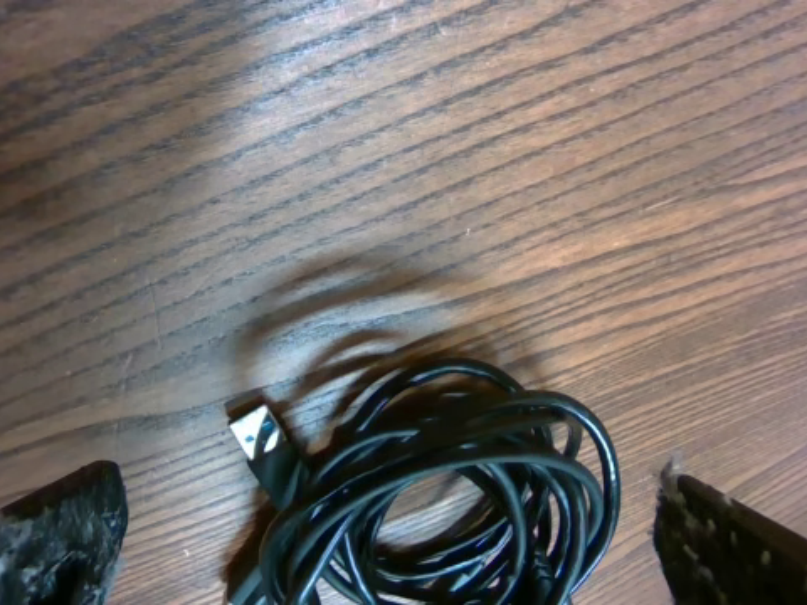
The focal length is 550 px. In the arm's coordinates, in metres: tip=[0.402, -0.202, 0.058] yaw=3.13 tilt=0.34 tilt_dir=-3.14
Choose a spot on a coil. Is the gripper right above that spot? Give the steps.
Coil: pixel (439, 494)
Going straight down, the gripper lands at: (317, 325)
Error right in the image ≈ 0.042 m
Error up in the image ≈ -0.079 m
Image right, in the arm's axes = (cos(yaw), sin(yaw)) = (cos(3.13), sin(3.13)) = (-1.000, 0.012)
Image up, in the arm's axes = (-sin(yaw), cos(yaw)) = (-0.012, -1.000)
Move = error right × image right + error up × image up = 0.042 × (-1.000, 0.012) + (-0.079) × (-0.012, -1.000) = (-0.041, 0.080) m
Target = tip + move = (0.402, -0.202) + (-0.041, 0.080) = (0.361, -0.122) m
Distance to move = √((-0.041)² + 0.080²) = 0.090 m
Lined up (within 0.02 m)? 0.090 ≥ 0.02, so no
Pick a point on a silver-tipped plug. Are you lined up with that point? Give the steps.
Silver-tipped plug: pixel (258, 441)
Going straight down, the gripper lands at: (317, 325)
Error right in the image ≈ -0.020 m
Error up in the image ≈ -0.030 m
Image right, in the arm's axes = (cos(yaw), sin(yaw)) = (cos(3.13), sin(3.13)) = (-1.000, 0.012)
Image up, in the arm's axes = (-sin(yaw), cos(yaw)) = (-0.012, -1.000)
Move = error right × image right + error up × image up = -0.020 × (-1.000, 0.012) + (-0.030) × (-0.012, -1.000) = (0.020, 0.030) m
Target = tip + move = (0.402, -0.202) + (0.020, 0.030) = (0.422, -0.172) m
Distance to move = √(0.020² + 0.030²) = 0.036 m
Lined up (within 0.02 m)? 0.036 ≥ 0.02, so no
